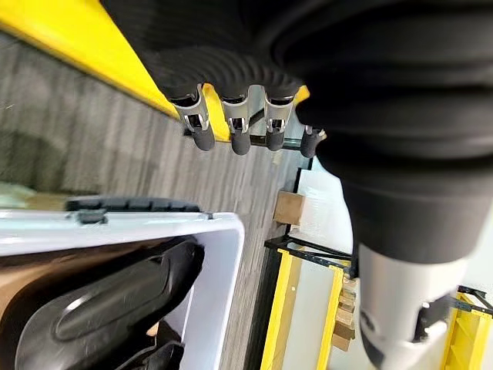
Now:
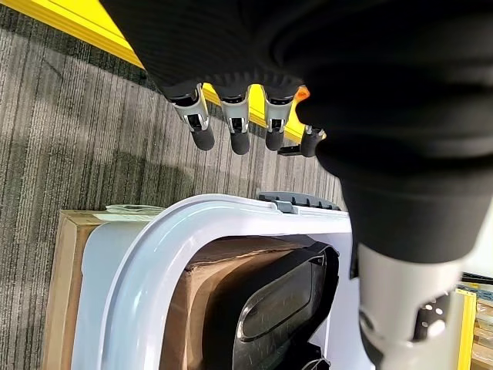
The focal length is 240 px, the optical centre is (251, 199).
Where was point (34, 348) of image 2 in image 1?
out of view
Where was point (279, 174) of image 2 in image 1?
[183, 157]
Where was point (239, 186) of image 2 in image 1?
[130, 165]
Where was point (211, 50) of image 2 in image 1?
on the gripper
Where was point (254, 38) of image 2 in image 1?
on the gripper
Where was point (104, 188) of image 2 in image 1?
out of view
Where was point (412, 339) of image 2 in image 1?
on the gripper
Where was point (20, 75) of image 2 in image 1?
out of view
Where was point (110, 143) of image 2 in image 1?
out of view
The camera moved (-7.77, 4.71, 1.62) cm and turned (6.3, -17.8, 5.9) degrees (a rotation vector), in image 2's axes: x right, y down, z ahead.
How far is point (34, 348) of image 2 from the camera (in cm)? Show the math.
Match in image 1: out of view, so can't triangulate
Depth by eye ≈ 40.7 cm
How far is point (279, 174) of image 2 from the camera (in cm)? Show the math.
Match in image 1: (183, 157)
Lens distortion: small
With the camera's turn undone = (183, 157) rotated by (-6.3, 17.8, -5.9) degrees = (257, 188)
Parallax in x = 257 − 279 = -22 px
Pixels from centre = 257 − 251 = 6 px
Depth = (focal length × move right − pixels from centre × move ahead) ÷ parallax = (240 × (-7.77) − 6 × 1.62) ÷ (-22) = (-1864.8 − 9.72) ÷ (-22) = -1874.52 ÷ (-22) = 85.2 cm
